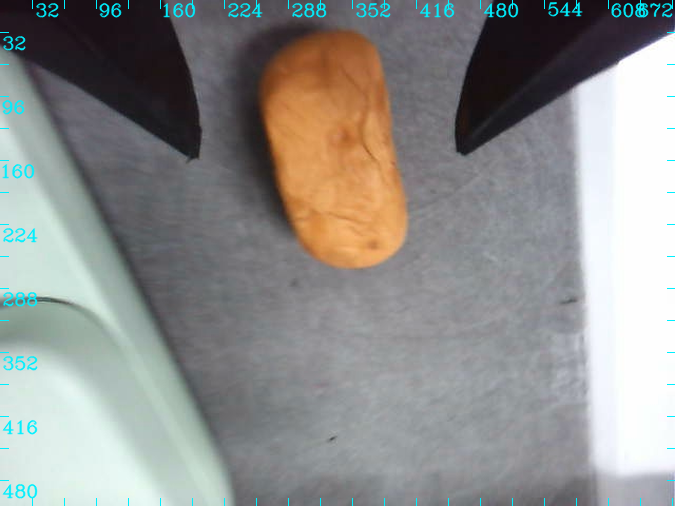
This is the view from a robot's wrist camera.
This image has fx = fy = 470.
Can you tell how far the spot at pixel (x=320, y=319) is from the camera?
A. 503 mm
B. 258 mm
B
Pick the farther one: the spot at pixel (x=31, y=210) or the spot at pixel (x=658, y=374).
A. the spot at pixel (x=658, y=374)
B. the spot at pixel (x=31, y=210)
A
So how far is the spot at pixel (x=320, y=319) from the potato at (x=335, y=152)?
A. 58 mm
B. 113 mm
B
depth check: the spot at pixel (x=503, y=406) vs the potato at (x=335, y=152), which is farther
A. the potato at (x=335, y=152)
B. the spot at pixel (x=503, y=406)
B
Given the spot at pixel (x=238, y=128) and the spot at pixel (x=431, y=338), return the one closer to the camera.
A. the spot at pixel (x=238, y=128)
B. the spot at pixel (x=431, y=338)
A
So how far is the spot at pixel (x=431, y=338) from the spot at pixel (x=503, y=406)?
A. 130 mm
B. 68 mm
B
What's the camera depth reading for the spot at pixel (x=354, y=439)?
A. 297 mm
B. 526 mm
A
